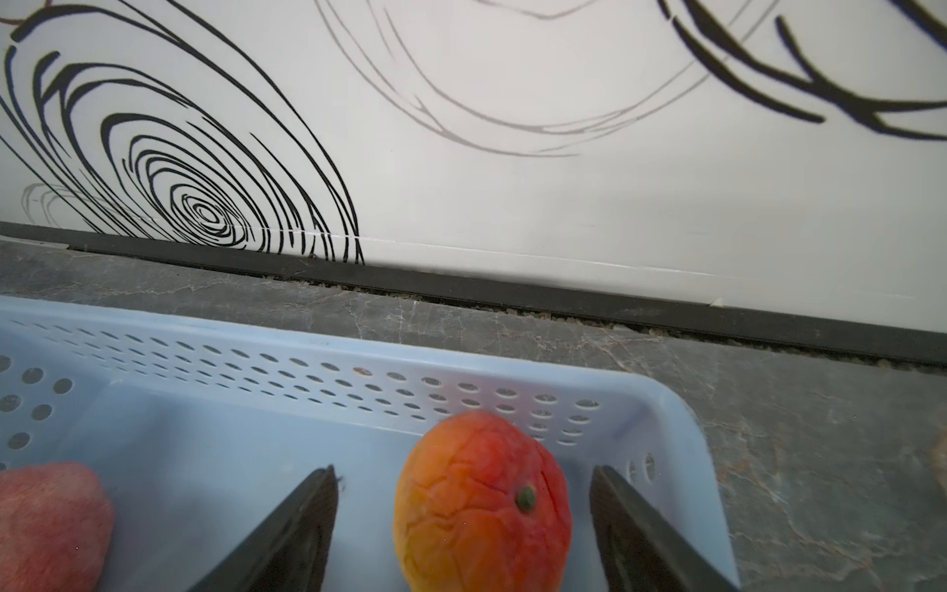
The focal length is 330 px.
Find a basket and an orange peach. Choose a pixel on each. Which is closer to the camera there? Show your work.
Basket: at (202, 412), depth ≈ 20.4 cm
Orange peach: at (481, 496), depth ≈ 9.6 cm
Compare the depths: 9.6 < 20.4
Closer: orange peach
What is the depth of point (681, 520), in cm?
8.9
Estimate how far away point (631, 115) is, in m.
0.167
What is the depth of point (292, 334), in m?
0.134
